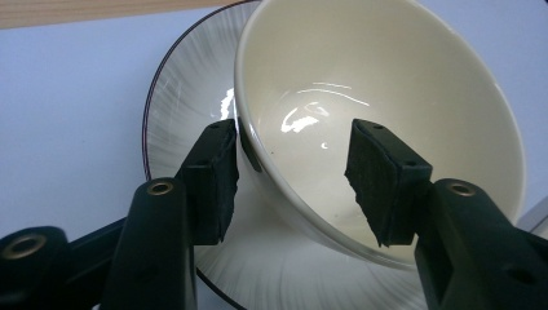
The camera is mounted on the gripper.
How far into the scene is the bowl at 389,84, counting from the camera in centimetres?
15.3 cm
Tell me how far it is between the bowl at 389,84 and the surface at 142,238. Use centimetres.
14.3 cm
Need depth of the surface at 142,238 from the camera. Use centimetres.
5.7 cm
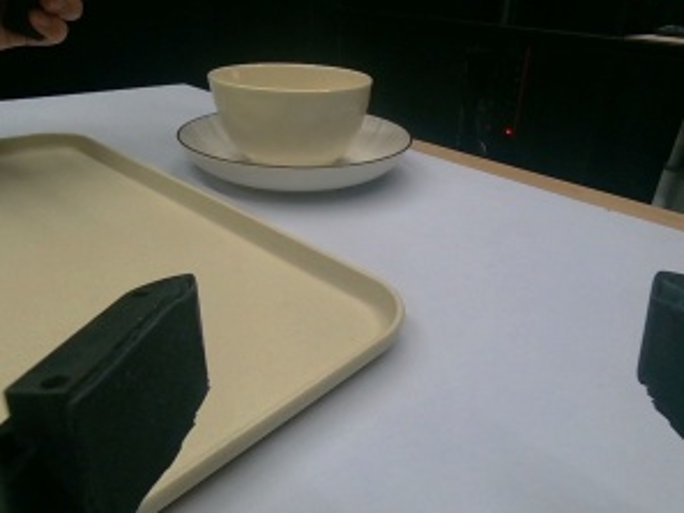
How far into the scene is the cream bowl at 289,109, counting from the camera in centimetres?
33.7 cm
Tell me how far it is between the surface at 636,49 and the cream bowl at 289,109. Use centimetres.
99.7 cm
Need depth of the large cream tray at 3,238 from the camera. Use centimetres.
28.8 cm
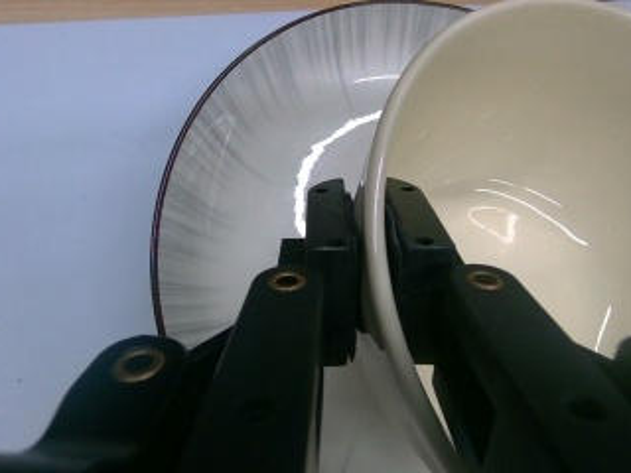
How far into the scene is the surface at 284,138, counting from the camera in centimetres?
14.9 cm
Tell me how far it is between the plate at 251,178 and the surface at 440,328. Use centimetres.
8.7 cm
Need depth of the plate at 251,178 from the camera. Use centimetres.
14.1 cm
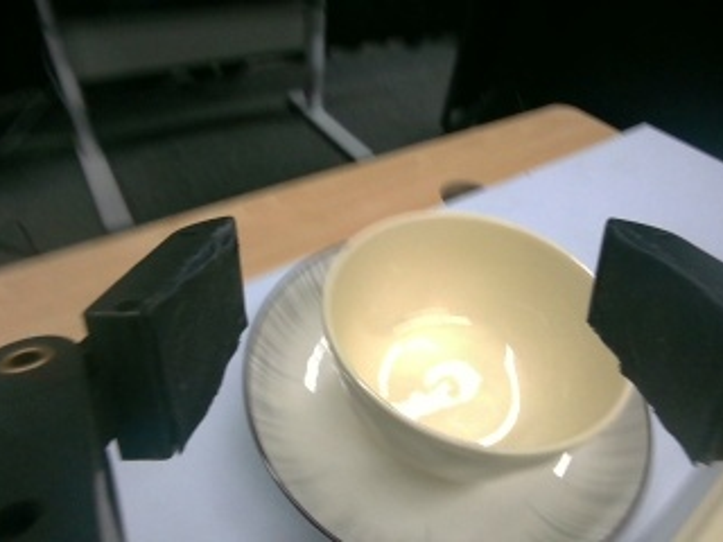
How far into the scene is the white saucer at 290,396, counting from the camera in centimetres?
22.6 cm
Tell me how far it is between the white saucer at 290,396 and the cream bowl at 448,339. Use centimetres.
9.0 cm
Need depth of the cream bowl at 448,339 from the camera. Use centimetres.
26.3 cm
